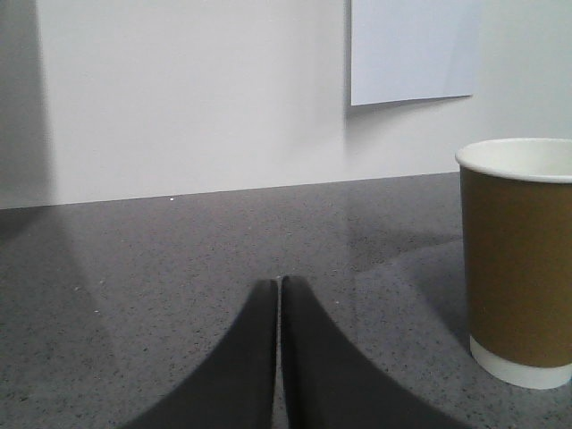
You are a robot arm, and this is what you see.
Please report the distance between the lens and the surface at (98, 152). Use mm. 634 mm.
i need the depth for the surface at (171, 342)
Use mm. 312 mm.
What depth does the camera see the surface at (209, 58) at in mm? 605 mm.
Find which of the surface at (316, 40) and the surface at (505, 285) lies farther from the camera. The surface at (316, 40).
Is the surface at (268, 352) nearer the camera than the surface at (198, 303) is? Yep.
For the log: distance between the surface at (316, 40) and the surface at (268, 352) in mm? 578 mm.
